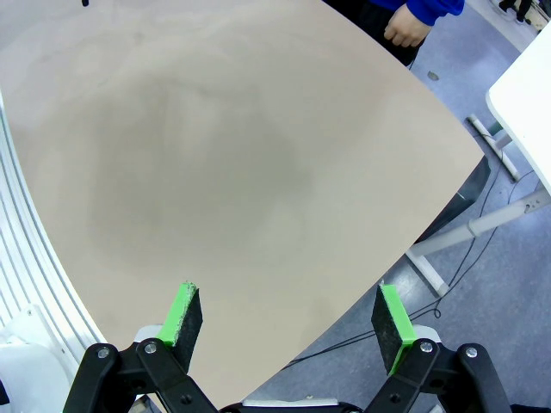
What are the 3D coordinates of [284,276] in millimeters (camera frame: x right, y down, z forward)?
(10, 71, 346)

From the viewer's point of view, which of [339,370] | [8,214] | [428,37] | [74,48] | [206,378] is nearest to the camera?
[206,378]

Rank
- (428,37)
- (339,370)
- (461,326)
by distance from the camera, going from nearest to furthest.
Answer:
(339,370) → (461,326) → (428,37)

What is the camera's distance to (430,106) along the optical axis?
44.7 centimetres

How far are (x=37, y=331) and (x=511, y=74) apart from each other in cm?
112.9

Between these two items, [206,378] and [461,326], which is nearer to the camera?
[206,378]

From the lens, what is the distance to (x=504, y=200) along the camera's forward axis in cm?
146.5

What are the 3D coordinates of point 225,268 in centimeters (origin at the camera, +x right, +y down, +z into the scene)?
(-5.6, 6.1, 34.1)

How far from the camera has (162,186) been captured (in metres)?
0.360

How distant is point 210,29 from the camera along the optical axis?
445mm

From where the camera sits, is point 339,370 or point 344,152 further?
point 339,370

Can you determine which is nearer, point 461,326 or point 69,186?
point 69,186

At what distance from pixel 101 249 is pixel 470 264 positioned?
157.1 cm

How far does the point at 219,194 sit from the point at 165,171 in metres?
0.076

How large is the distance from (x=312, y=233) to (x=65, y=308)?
43.2cm

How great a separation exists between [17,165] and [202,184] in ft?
1.577

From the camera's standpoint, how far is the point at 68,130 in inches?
14.52

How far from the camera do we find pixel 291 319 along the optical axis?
0.332 metres

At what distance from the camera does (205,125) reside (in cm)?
39.0

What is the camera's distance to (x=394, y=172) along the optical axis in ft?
1.315

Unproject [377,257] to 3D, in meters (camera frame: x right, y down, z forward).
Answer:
(0.124, 0.054, 0.364)

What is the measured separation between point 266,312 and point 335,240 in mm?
117

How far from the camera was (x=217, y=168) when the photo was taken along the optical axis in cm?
37.4
